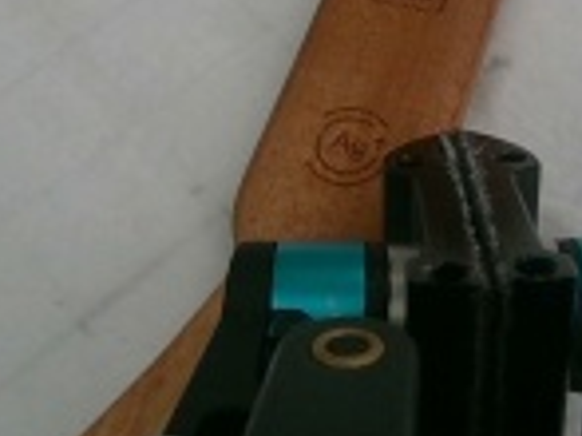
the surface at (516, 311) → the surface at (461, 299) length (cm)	0.5
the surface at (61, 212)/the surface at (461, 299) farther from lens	surface at (61, 212)
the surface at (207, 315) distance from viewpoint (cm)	10.7
